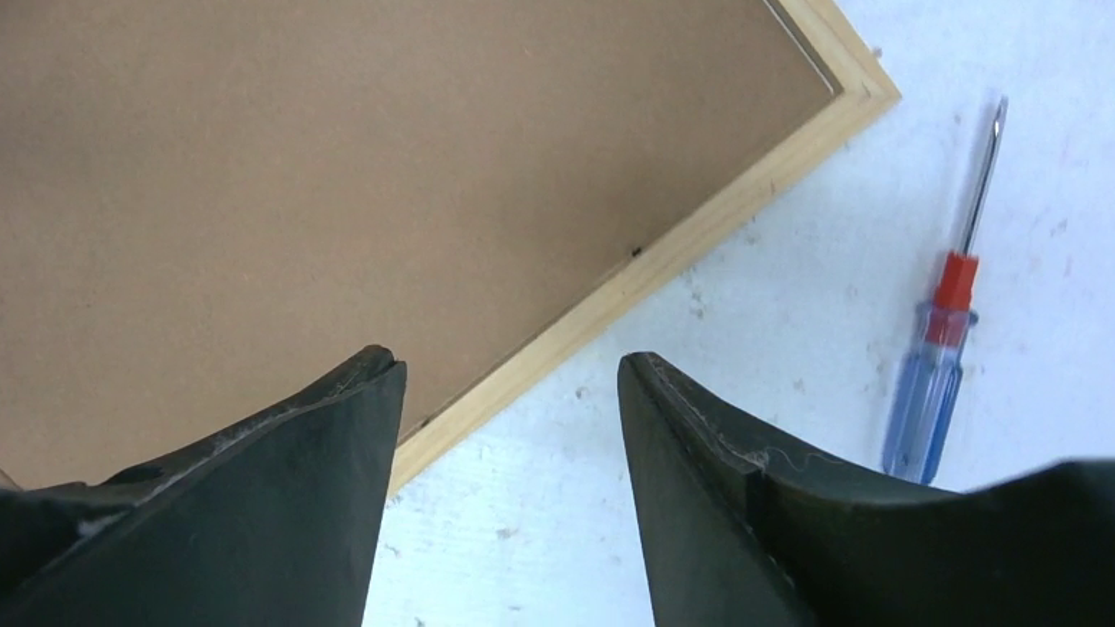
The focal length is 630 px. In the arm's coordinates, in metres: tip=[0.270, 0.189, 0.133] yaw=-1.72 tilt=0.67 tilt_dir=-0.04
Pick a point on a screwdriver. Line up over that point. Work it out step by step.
Screwdriver: at (930, 381)
Going straight down, the gripper lands at: (537, 264)
Gap right in the image ≈ 0.165 m
Gap up in the image ≈ -0.047 m
Image right, in the arm's axes = (cos(yaw), sin(yaw)) = (cos(-1.72), sin(-1.72)) = (-0.149, -0.989)
Image up, in the arm's axes = (-sin(yaw), cos(yaw)) = (0.989, -0.149)
Move = gap right × image right + gap up × image up = 0.165 × (-0.149, -0.989) + (-0.047) × (0.989, -0.149) = (-0.071, -0.156) m
Target = tip + move = (0.270, 0.189) + (-0.071, -0.156) = (0.199, 0.033) m
Length of the move = √((-0.071)² + (-0.156)²) = 0.171 m
Lined up before moving (within 0.02 m)? 0.171 ≥ 0.02, so no
